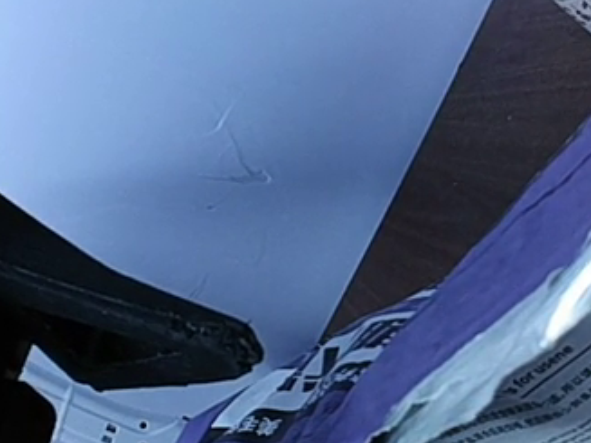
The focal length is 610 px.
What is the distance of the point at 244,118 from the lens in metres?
0.706

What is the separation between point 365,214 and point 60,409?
0.443 metres

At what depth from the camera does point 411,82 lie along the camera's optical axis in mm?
758

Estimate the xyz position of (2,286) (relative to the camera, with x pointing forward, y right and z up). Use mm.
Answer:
(138, -71, -17)

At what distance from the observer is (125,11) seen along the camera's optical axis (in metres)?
0.646

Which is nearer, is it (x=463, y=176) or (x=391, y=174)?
(x=463, y=176)

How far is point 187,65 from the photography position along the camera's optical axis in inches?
26.66

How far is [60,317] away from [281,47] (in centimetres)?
60.3

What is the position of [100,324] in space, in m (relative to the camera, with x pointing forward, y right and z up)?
(0.133, -0.044, -0.024)

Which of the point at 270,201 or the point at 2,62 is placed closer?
the point at 2,62

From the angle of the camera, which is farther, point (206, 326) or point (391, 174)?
point (391, 174)

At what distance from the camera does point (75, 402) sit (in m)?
0.466

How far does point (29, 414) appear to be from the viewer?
15.8 cm

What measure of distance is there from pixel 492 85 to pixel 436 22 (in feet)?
0.588

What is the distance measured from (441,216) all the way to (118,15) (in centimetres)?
41.6

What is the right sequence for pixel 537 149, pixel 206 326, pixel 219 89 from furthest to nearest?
pixel 219 89 > pixel 537 149 > pixel 206 326

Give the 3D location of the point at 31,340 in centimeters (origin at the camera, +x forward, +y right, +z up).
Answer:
(16.3, -7.5, -3.5)

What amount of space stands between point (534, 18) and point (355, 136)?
0.259m

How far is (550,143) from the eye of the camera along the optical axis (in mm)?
494

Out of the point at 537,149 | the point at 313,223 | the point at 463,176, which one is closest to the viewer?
the point at 537,149

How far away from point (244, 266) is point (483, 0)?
1.568 feet

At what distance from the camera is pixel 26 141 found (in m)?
0.632

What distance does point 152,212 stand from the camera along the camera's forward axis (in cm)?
68.9
